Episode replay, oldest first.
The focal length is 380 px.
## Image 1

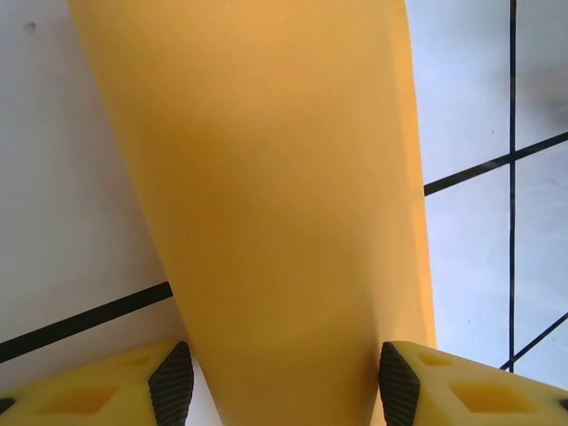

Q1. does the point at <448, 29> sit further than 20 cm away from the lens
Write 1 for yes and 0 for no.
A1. 0

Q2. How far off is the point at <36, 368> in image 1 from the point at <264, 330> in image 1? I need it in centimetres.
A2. 4.8 cm

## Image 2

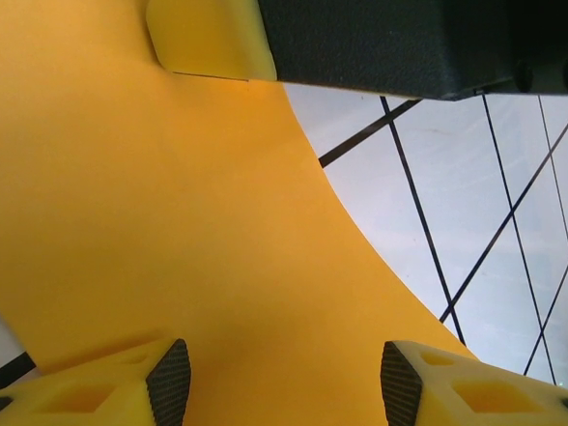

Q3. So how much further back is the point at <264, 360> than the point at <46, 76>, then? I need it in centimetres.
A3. 3.1 cm

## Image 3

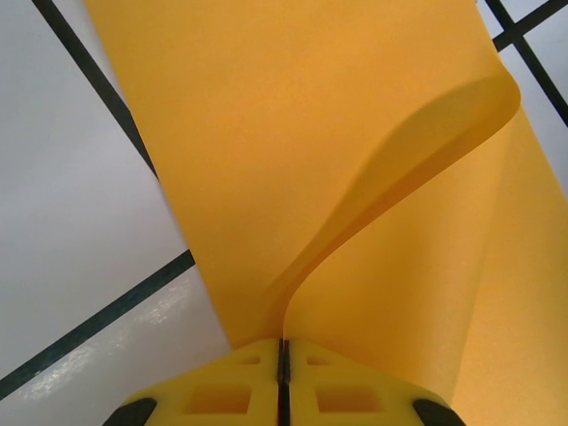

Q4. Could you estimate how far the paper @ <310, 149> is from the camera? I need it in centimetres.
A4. 9.7 cm

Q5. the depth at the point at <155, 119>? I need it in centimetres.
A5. 9.3 cm

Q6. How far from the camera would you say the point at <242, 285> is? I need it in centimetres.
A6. 9.4 cm

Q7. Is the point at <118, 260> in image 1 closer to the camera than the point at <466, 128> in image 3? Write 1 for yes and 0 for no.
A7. 1

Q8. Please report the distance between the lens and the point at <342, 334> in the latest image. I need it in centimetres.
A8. 9.6 cm

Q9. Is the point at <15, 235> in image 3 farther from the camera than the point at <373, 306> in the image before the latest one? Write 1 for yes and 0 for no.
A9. 0

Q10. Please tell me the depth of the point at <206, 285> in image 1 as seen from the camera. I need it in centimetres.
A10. 8.3 cm

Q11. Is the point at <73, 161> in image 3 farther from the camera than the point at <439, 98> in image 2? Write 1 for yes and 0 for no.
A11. 1

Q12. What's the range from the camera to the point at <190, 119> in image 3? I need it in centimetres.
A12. 9.4 cm

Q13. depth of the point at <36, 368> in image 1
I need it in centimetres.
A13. 7.6 cm

